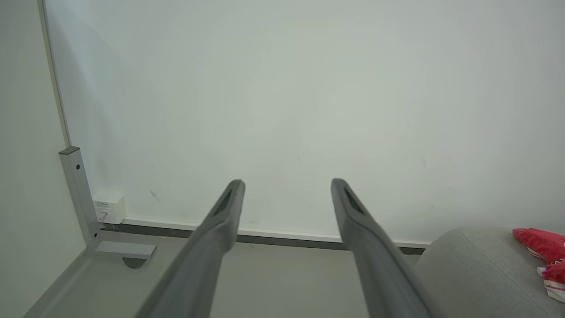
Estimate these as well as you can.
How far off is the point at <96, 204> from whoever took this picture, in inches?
26.6
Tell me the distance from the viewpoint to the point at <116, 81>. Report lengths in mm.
570
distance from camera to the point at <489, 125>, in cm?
69.4
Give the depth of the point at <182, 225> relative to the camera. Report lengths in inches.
30.8
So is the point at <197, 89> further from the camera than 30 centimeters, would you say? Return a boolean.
true
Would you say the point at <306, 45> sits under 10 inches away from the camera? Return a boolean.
false
